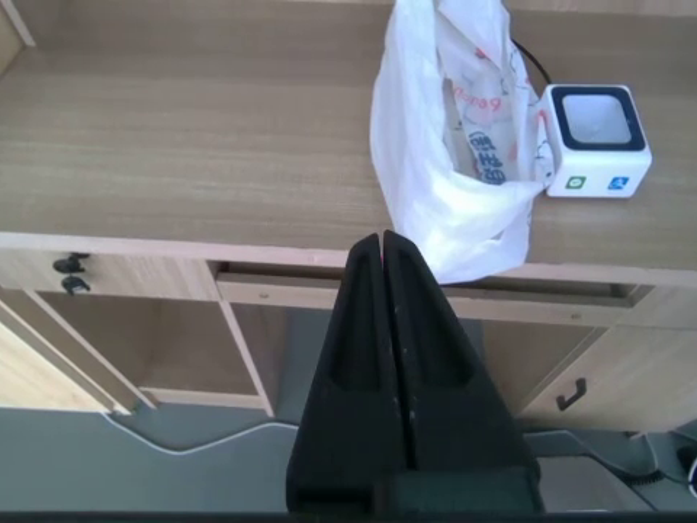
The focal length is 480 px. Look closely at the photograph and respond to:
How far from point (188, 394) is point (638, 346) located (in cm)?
84.1

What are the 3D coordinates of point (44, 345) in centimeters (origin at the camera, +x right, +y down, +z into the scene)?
(-49.2, 13.5, 74.7)

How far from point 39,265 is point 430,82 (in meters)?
0.48

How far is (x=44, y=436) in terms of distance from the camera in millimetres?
1042

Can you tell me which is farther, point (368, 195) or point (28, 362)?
point (28, 362)

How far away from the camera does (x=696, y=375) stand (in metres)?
0.74

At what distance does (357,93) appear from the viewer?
2.050 ft

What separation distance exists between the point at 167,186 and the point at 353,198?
20.5 cm

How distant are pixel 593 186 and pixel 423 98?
0.23 meters

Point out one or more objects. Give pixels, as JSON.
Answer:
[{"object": "bag", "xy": [452, 131]}]

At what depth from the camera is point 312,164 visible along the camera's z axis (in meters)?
0.55

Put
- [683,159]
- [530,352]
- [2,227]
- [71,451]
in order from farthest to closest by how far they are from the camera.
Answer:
[71,451], [530,352], [683,159], [2,227]

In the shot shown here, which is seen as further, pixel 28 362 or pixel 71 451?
pixel 71 451

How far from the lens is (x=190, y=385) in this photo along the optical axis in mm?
998

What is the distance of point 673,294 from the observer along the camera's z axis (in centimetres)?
54.9

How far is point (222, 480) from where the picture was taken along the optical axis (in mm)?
1004

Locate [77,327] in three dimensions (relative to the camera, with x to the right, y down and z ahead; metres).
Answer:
(-0.442, 0.107, 0.756)

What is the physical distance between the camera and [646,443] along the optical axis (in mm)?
1081
